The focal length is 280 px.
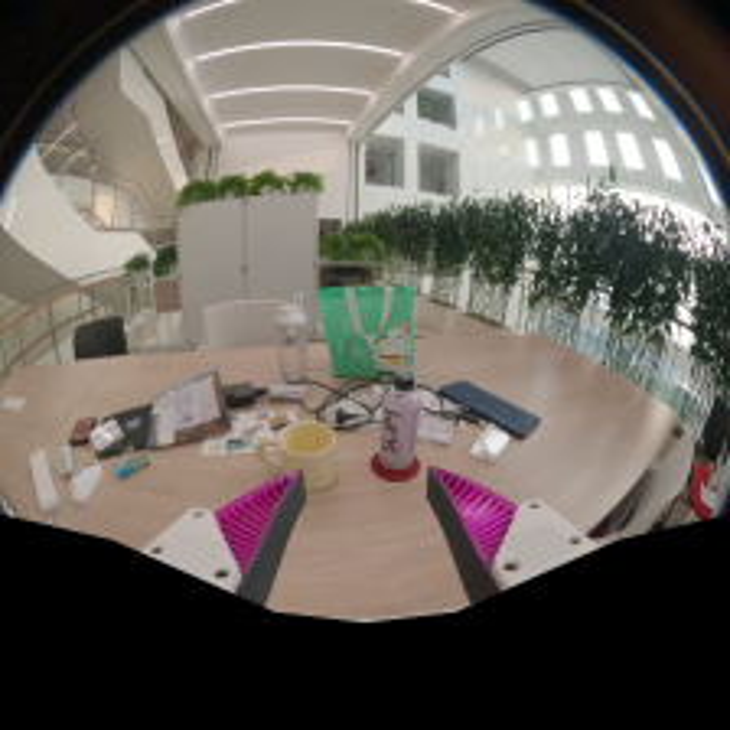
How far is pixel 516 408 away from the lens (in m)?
0.658

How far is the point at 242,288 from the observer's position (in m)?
2.759

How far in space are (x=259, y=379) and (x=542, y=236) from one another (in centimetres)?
283.0

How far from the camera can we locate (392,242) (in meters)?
4.558

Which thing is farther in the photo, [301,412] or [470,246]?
[470,246]

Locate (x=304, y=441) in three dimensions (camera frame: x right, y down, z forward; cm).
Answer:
(-10.9, 13.7, 47.8)

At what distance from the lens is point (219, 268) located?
2.602m

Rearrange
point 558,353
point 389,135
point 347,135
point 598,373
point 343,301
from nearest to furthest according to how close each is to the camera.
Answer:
point 343,301
point 598,373
point 558,353
point 389,135
point 347,135

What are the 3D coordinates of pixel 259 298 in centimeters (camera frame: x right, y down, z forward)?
(-115.2, -69.8, 284.4)

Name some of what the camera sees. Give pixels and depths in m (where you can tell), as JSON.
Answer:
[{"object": "red coaster", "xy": [395, 477], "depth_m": 0.464}, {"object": "green bag", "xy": [366, 321], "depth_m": 0.767}, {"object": "pale yellow cup", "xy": [311, 451]}, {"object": "wooden table", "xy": [555, 425], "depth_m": 0.601}, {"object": "pink label", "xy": [399, 428], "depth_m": 0.443}]

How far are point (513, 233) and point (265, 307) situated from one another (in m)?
2.621

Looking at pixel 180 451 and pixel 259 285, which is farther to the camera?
pixel 259 285

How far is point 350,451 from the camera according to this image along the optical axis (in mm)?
531

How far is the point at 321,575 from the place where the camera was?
0.282 metres

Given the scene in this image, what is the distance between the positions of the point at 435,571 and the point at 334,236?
10.447 feet

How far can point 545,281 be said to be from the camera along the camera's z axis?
2334mm

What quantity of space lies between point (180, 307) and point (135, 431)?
2.780 meters

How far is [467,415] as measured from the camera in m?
0.643
